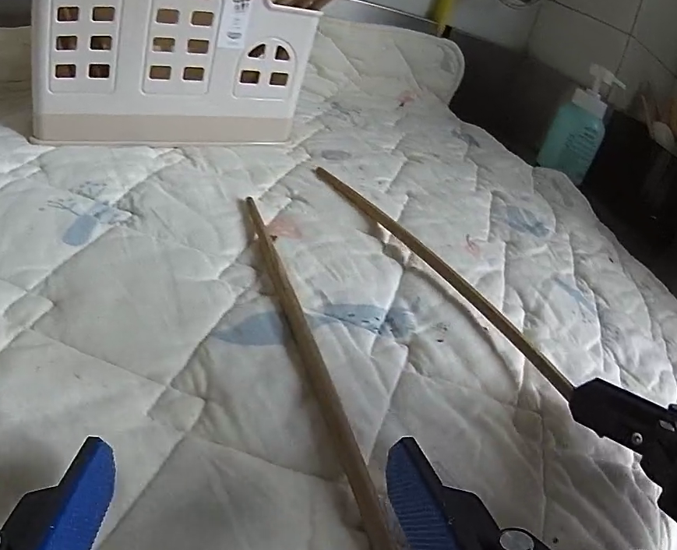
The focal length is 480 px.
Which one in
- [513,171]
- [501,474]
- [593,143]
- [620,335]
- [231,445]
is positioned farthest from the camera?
[593,143]

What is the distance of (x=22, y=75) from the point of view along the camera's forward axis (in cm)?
32.8

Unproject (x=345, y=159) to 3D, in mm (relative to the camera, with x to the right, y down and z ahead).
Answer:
(7, -89, 363)

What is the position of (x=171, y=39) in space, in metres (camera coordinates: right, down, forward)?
(-0.098, -0.152, 0.264)

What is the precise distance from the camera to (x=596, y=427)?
0.183 metres

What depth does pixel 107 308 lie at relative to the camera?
0.176 meters

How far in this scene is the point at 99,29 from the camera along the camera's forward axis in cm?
24.1

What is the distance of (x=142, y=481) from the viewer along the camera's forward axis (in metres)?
0.127

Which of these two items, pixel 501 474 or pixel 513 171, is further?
pixel 513 171

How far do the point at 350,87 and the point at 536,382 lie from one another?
15.92 inches

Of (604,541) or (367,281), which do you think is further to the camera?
(367,281)

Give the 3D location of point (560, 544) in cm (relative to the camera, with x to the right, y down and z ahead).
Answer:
(9.1, 9.9, 15.0)

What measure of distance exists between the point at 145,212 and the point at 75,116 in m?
0.107

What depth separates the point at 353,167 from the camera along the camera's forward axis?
0.356m

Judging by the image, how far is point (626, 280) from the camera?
14.26 inches

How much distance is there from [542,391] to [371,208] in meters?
0.151

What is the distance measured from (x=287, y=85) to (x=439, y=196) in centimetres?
13.9

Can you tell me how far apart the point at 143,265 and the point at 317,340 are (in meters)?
0.084

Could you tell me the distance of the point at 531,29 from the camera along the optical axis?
648mm

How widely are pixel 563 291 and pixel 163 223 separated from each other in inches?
9.98

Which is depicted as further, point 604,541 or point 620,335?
point 620,335

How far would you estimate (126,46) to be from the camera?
255mm

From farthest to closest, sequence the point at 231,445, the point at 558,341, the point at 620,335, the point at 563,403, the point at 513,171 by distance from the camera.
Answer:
the point at 513,171 → the point at 620,335 → the point at 558,341 → the point at 563,403 → the point at 231,445
